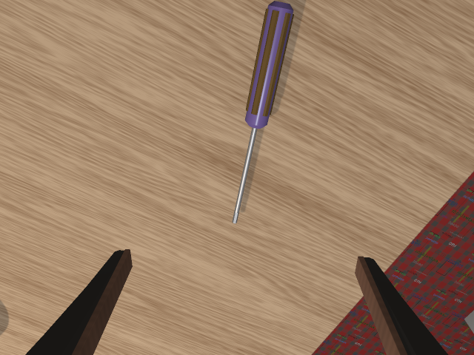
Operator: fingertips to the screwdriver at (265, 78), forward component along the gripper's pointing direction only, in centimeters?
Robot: 15.0 centimeters
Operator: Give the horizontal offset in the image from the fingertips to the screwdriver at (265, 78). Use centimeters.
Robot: Right: 1.2 centimeters
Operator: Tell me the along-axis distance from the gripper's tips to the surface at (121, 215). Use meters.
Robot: 0.168 meters
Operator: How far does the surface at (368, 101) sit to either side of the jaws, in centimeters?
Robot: Right: 8.3 centimeters
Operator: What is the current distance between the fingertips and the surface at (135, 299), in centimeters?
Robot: 26.4 centimeters
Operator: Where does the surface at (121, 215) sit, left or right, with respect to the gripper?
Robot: Left
